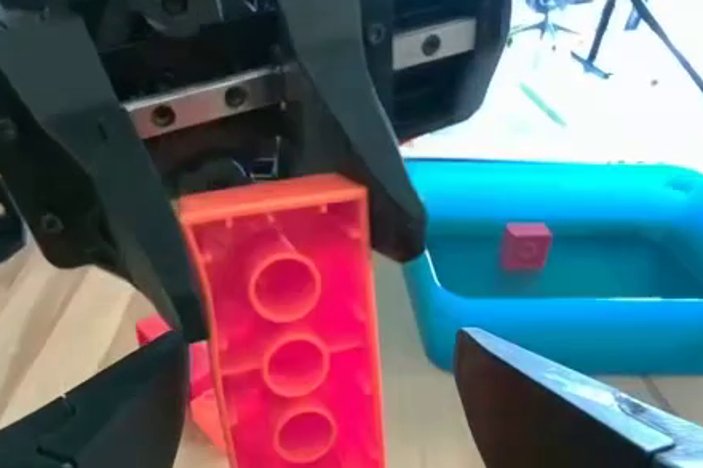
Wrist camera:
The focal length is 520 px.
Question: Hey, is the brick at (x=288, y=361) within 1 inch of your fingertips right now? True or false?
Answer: True.

